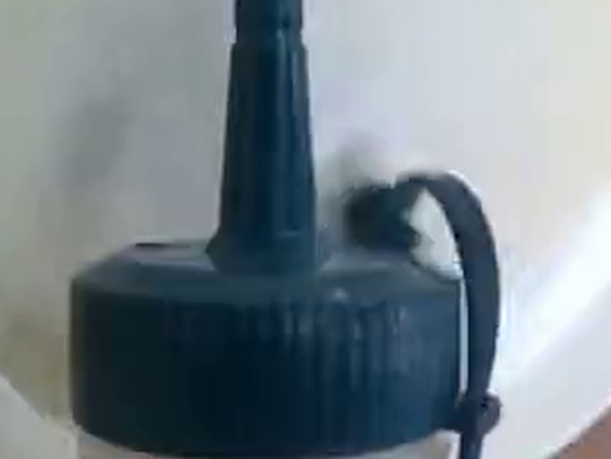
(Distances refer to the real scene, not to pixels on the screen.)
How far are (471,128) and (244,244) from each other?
0.085 metres

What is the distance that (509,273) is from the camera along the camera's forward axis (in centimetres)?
19.5

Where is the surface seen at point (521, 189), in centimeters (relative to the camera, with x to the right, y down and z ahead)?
(4.6, -0.8, 18.7)

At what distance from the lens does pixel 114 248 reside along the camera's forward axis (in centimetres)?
16.3

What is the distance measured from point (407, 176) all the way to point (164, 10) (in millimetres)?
58

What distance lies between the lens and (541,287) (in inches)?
7.77

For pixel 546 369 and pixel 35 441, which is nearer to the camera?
pixel 35 441

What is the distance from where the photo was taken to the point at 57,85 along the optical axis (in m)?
0.148

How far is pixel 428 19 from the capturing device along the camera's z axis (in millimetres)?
166

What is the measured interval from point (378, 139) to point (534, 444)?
0.263ft

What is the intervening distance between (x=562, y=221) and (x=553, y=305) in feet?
0.065

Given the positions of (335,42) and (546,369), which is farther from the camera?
(546,369)

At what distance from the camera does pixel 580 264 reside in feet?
0.647

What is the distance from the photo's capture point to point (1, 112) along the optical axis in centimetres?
14.6

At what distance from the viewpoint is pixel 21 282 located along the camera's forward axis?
15.8 cm

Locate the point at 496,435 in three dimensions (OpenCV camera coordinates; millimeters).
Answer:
(44, 47, 197)

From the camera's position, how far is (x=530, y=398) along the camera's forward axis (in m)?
0.199

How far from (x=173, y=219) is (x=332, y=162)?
0.032 m

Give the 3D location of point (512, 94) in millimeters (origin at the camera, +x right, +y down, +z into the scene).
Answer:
(42, -27, 177)

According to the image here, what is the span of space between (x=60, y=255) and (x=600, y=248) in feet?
0.383
